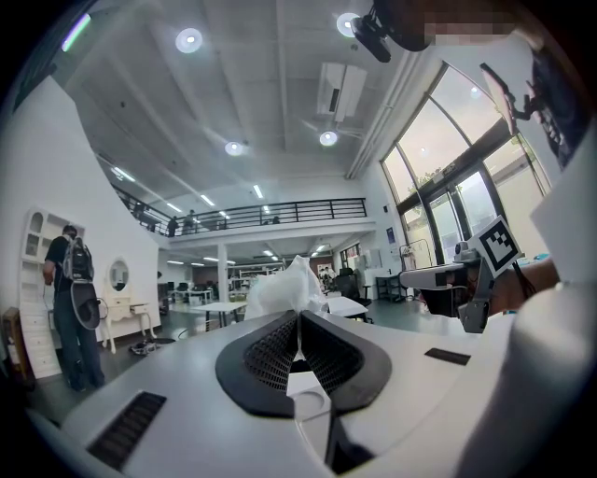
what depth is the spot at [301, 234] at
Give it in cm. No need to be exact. 450 cm
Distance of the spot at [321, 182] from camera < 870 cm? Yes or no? yes
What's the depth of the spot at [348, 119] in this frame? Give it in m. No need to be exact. 3.44 m
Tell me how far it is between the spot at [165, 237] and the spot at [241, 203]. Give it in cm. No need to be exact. 404 cm
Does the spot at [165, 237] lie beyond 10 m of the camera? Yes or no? no
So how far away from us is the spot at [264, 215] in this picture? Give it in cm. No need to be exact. 491 cm
